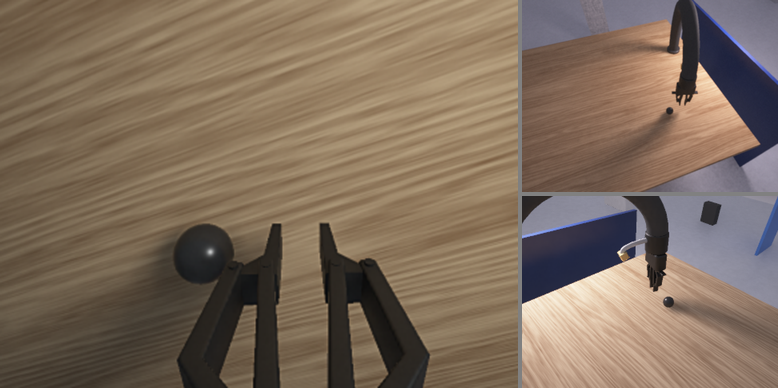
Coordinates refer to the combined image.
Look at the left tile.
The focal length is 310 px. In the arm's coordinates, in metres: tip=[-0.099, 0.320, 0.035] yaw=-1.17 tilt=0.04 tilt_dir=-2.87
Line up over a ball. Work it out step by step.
Ball: pixel (203, 253)
Going straight down, the gripper lands at: (300, 202)
Offset right in the image ≈ -0.060 m
Offset up in the image ≈ -0.015 m
Image right, in the arm's axes = (cos(yaw), sin(yaw)) = (cos(-1.17), sin(-1.17)) = (0.390, -0.921)
Image up, in the arm's axes = (-sin(yaw), cos(yaw)) = (0.921, 0.390)
Move = offset right * image right + offset up * image up = -0.060 * (0.390, -0.921) + (-0.015) * (0.921, 0.390) = (-0.037, 0.049) m
Goal = tip + move = (-0.099, 0.320) + (-0.037, 0.049) = (-0.136, 0.369) m
Distance to move = sqrt((-0.037)^2 + 0.049^2) = 0.061 m
Lined up to begin with (within 0.02 m)? 0.061 >= 0.02, so no
